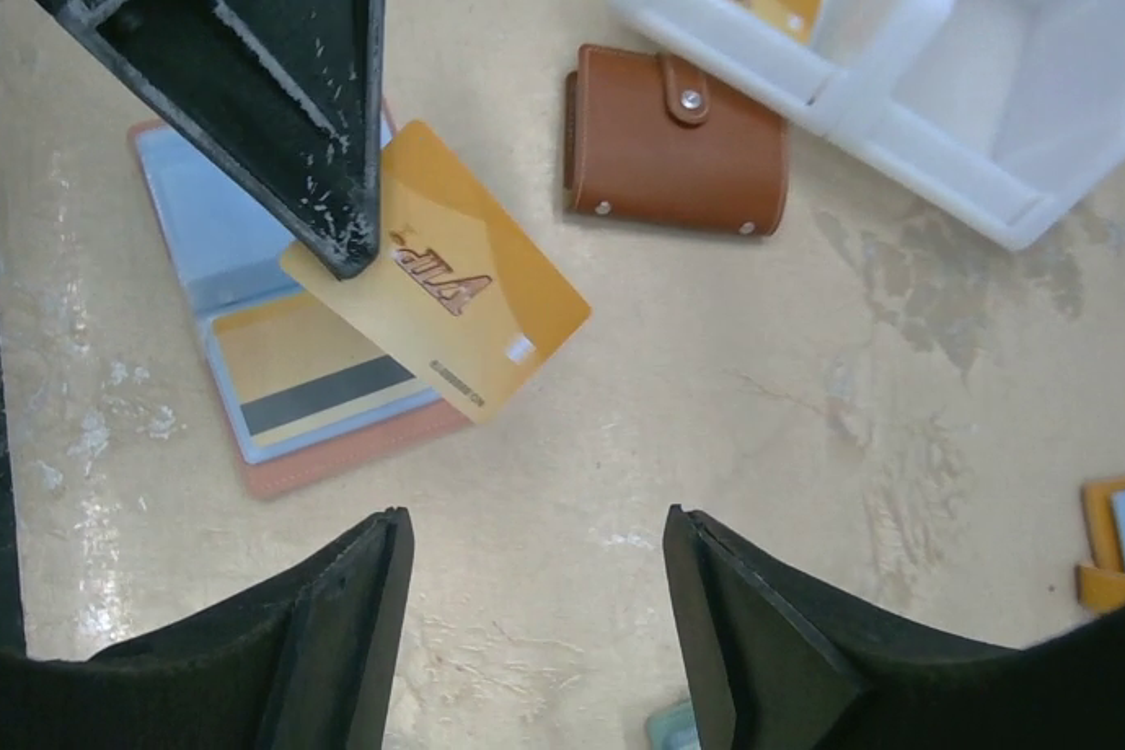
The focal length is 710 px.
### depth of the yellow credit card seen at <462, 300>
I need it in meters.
0.208 meters

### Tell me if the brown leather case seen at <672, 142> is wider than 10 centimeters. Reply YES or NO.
NO

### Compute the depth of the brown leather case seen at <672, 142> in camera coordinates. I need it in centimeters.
32.4 centimeters

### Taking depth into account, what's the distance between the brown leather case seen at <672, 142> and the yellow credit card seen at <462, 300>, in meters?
0.165 meters

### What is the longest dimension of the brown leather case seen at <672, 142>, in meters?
0.106 meters

